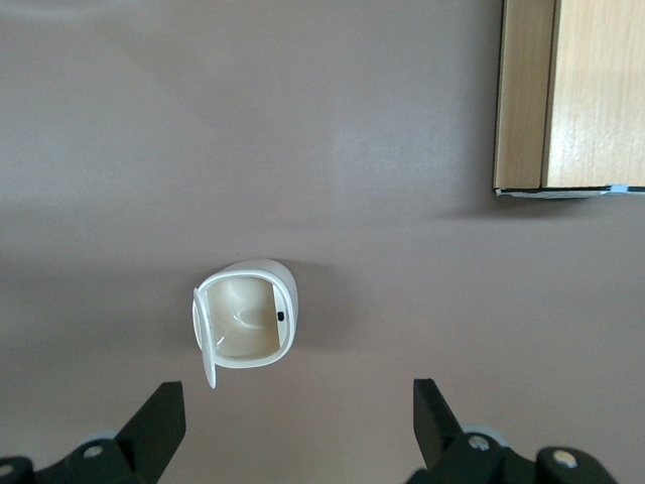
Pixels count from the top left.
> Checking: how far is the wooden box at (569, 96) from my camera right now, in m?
Estimated at 0.445 m.
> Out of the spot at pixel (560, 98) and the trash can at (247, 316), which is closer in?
The spot at pixel (560, 98) is closer to the camera.
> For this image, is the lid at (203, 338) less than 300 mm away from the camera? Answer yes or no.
No.
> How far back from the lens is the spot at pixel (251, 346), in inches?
Maybe 21.7 in.
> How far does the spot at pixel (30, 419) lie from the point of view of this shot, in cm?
The spot at pixel (30, 419) sits about 67.2 cm away.
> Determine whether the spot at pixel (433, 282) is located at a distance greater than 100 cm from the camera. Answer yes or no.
No.
